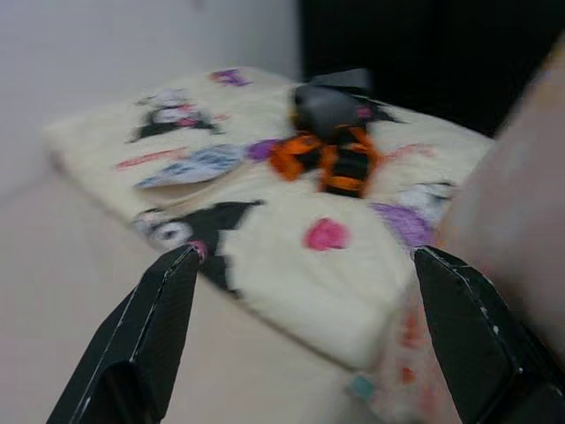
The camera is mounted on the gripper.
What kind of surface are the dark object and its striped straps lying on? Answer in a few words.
Cream fabric with a colourful print
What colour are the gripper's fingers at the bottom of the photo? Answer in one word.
Black
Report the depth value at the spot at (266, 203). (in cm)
62.3 centimeters
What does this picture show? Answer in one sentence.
A blurry view past two gripper fingers shows a cream printed fabric item on a pale surface, with a dark object with orange-and-black parts resting on it and a patterned pale item at the right.
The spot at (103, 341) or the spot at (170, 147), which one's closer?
the spot at (103, 341)
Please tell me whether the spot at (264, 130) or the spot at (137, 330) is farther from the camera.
the spot at (264, 130)
